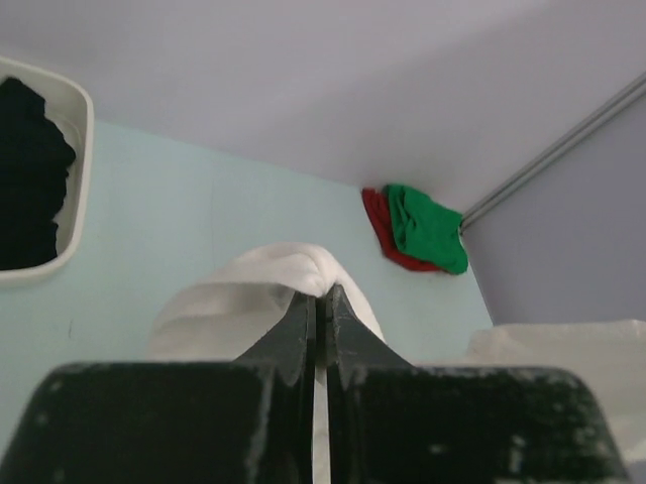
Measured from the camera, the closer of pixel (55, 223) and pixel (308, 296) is pixel (308, 296).
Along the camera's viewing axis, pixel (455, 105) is 30.9 inches out.
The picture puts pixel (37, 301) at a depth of 19.9 inches.
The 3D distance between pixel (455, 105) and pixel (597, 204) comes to 15.5 inches.
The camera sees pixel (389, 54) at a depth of 26.3 inches.
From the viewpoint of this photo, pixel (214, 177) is 29.7 inches away.
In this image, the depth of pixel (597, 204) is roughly 33.8 inches.
